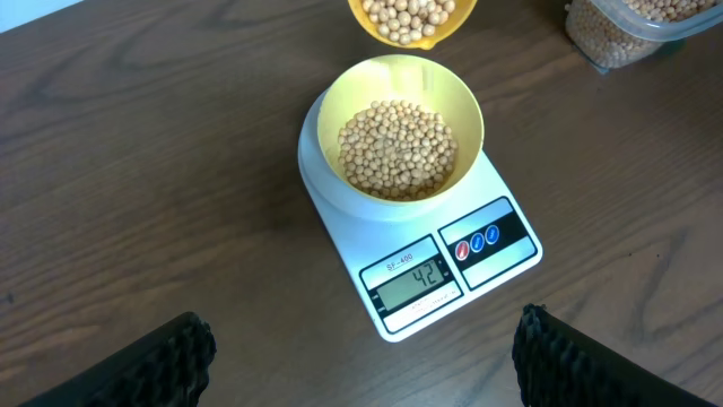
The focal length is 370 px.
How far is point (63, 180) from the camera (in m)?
0.340
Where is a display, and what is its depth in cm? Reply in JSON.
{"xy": [423, 277], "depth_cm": 29.2}
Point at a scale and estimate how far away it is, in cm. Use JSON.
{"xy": [427, 254], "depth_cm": 29.6}
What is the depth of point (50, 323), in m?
0.299
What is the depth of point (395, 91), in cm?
30.5
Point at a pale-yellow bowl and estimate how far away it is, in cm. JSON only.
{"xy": [392, 77], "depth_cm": 29.3}
